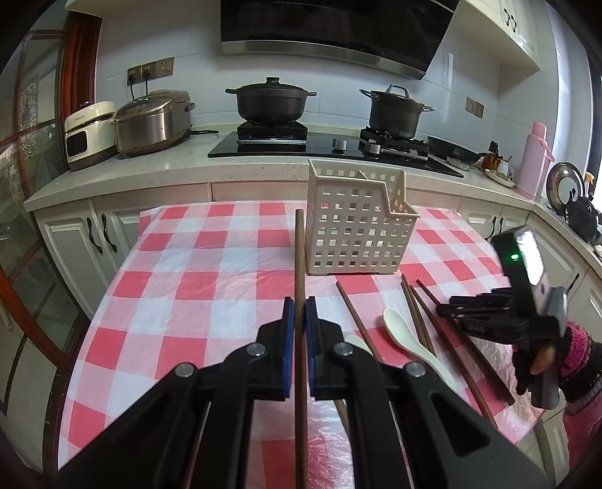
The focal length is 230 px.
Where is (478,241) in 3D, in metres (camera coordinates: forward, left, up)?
(0.463, -0.453, 0.016)

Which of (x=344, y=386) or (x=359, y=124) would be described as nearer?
(x=344, y=386)

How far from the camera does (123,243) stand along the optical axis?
544mm

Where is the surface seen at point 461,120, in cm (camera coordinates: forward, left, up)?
(97.6, -95.4, 75.0)

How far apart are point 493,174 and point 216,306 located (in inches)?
46.37

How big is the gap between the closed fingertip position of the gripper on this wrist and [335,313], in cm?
15.9

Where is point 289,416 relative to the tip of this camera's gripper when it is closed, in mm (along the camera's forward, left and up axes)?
(40, 9, -118)

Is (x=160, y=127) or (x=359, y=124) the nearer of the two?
(x=160, y=127)

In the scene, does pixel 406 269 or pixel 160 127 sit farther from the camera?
pixel 160 127

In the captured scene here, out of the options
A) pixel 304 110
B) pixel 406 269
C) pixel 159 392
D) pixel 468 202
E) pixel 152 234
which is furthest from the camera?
pixel 304 110

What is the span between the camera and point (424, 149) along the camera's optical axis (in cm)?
70.5

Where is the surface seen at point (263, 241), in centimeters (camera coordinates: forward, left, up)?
(39.7, 6.2, 1.1)

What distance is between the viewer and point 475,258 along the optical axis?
0.40 metres

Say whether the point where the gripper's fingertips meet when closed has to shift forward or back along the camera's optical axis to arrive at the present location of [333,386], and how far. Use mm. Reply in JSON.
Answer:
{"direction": "back", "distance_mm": 69}

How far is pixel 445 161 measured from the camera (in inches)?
32.98

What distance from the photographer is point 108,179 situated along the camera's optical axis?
0.41 m

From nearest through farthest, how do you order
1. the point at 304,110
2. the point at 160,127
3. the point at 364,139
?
the point at 160,127
the point at 364,139
the point at 304,110

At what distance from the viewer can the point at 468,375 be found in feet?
0.62

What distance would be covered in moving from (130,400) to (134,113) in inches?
29.23

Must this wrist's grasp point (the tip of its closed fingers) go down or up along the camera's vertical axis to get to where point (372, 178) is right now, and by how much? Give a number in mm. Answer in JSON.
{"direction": "up", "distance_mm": 139}

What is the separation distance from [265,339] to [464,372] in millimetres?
263

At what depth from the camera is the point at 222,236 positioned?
400 millimetres

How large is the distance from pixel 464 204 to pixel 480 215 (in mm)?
132

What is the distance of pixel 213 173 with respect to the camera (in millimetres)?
460

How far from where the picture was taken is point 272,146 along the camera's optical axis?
0.61 meters

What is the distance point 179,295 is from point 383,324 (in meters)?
0.27

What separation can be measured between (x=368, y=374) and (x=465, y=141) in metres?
1.57
